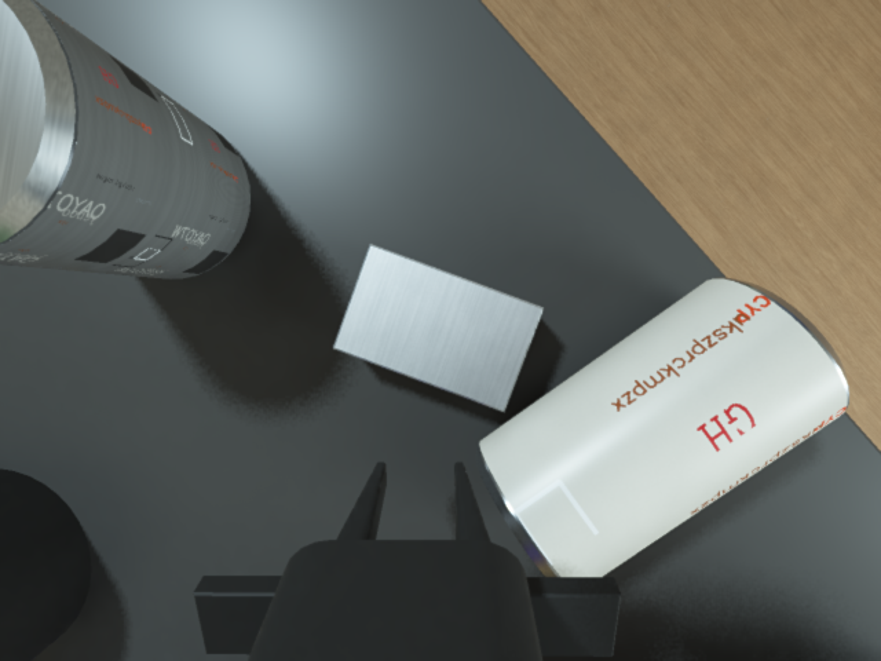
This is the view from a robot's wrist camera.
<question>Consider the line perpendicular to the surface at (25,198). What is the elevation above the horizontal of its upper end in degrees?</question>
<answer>45</answer>
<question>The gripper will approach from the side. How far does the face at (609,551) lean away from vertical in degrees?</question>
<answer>63</answer>
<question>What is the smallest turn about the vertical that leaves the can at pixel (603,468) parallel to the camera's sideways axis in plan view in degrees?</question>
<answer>36</answer>
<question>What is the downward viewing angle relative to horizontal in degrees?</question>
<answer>86</answer>
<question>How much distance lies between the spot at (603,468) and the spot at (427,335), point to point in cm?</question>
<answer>8.1</answer>
